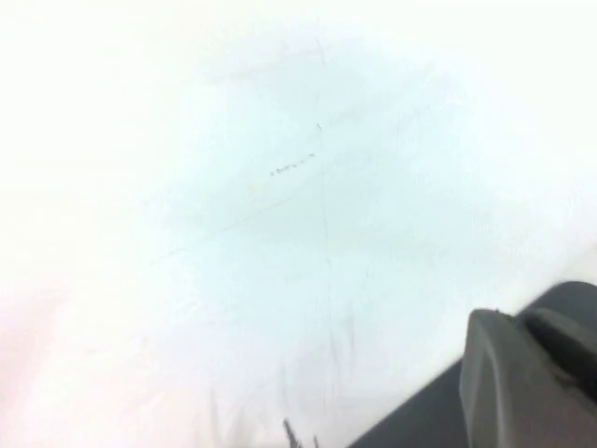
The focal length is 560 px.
**Question:** What depth does the camera see the spot at column 207, row 135 at? Roughly is fine.
**Answer:** 29 centimeters

**Question:** closest to cam between the spot at column 273, row 270 and the spot at column 34, row 21?
**Answer:** the spot at column 34, row 21

**Question:** Can you tell how far the spot at column 142, row 273 is from the camera? Roughly is fine.
**Answer:** 30 centimeters

**Question:** Say the depth of the spot at column 240, row 125. Roughly is fine.
**Answer:** 30 centimeters

**Question:** Range to the spot at column 212, row 39? Roughly is fine.
**Answer:** 27 centimeters

**Question:** Camera-to-spot at column 151, row 380 range? Roughly is fine.
**Answer:** 34 centimeters

